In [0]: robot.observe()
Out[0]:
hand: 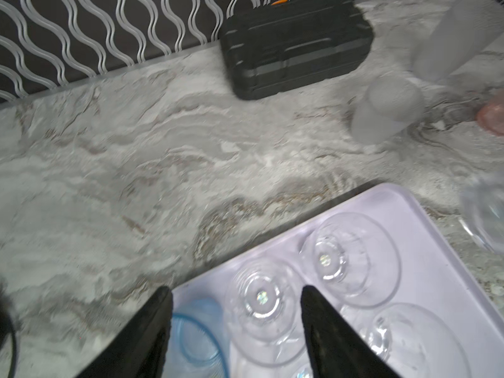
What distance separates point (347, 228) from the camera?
31cm

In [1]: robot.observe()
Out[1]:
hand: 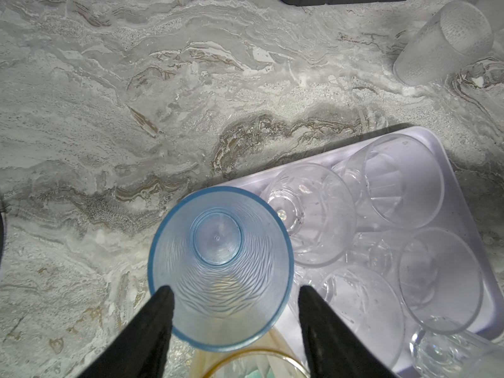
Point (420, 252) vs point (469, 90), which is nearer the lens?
point (420, 252)

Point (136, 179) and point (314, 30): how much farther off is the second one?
7cm

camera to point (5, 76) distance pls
23cm

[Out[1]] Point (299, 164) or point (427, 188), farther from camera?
point (427, 188)

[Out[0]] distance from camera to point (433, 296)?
29cm

